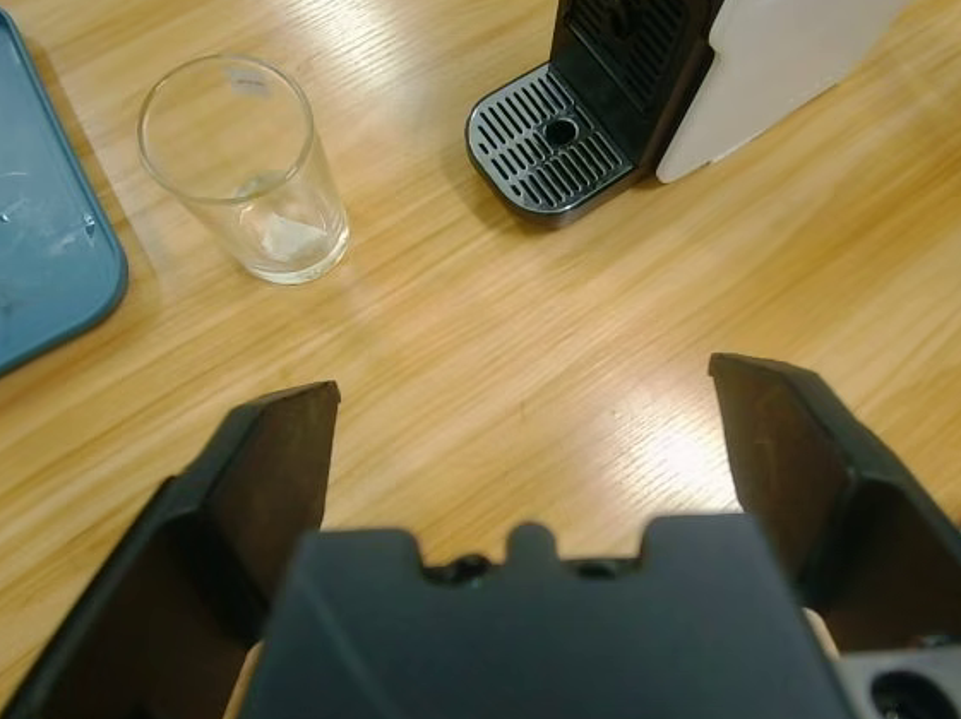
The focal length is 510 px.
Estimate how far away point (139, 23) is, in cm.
30.5
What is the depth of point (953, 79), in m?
0.367
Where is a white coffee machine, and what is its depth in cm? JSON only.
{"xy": [670, 71], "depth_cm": 23.3}
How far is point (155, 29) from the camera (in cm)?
30.5
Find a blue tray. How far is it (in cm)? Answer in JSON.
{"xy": [43, 269], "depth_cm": 27.0}
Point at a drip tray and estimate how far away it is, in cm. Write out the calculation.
Location: (542, 149)
Edge pixels: (495, 93), (589, 208)
Size in the image = sqrt((589 - 495)^2 + (208 - 93)^2) = 149 px
True size: about 8.6 cm
Depth = focal length * true size / size in the image = 510 * 8.6 / 149 = 29.4 cm
